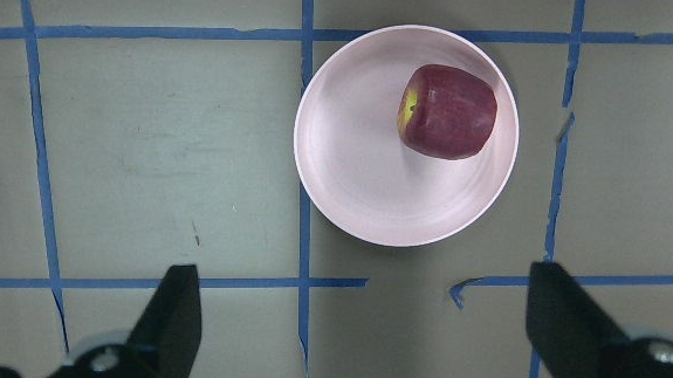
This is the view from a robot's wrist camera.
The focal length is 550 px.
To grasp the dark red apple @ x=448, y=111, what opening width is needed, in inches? Somewhere near 3.1 inches.
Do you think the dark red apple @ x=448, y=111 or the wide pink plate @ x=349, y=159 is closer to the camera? The nearer one is the dark red apple.
